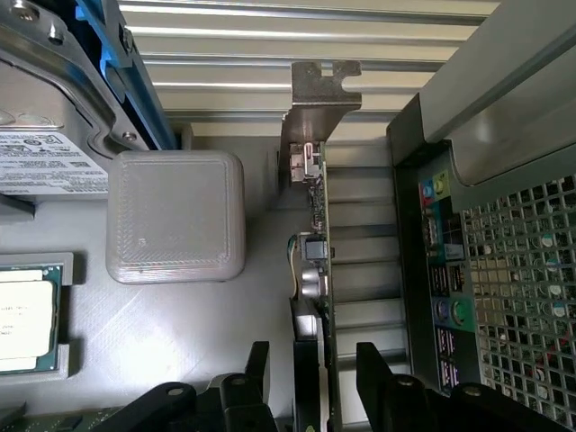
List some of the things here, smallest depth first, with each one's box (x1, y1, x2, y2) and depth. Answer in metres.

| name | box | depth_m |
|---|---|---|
| clear plastic box | [106, 150, 246, 284] | 0.072 |
| metal hard drive | [0, 0, 176, 200] | 0.099 |
| CPU processor | [0, 265, 62, 375] | 0.178 |

